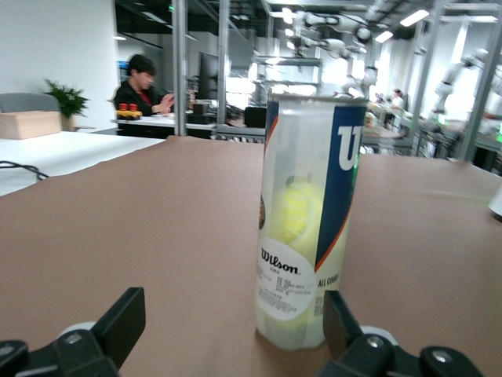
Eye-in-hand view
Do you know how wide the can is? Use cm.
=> It's about 6.7 centimetres across.
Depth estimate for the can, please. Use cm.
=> Somewhere near 20.0 centimetres.
